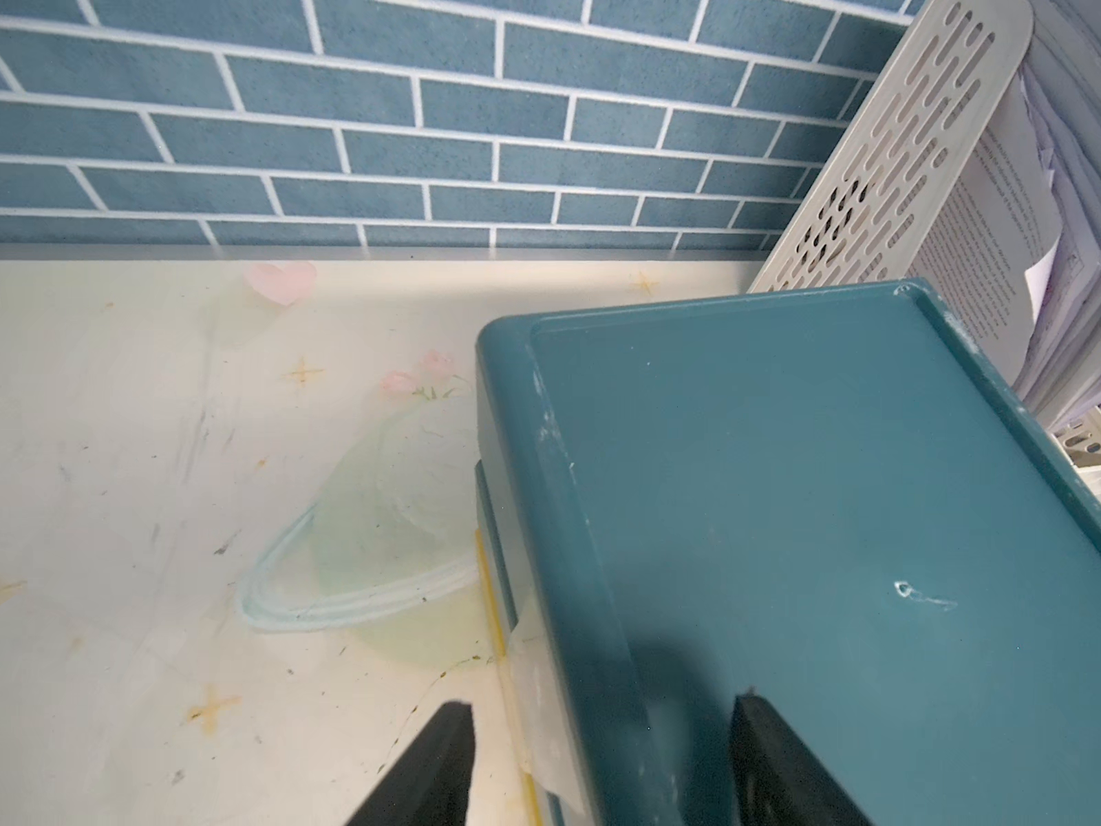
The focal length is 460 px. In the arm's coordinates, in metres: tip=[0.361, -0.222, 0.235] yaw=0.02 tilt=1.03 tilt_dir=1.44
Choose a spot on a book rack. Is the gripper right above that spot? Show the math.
Book rack: pixel (885, 157)
Spot straight below the gripper: (603, 699)
Offset right in the image ≈ 0.221 m
Offset up in the image ≈ 0.332 m
Image right, in the arm's axes = (cos(yaw), sin(yaw)) = (cos(0.02), sin(0.02)) = (1.000, 0.020)
Image up, in the arm's axes = (-sin(yaw), cos(yaw)) = (-0.020, 1.000)
Move = offset right * image right + offset up * image up = 0.221 * (1.000, 0.020) + 0.332 * (-0.020, 1.000) = (0.214, 0.336) m
Goal = tip + move = (0.361, -0.222) + (0.214, 0.336) = (0.575, 0.114) m
Distance to move = sqrt(0.214^2 + 0.336^2) = 0.398 m
Lined up (within 0.02 m)? 0.398 >= 0.02, so no
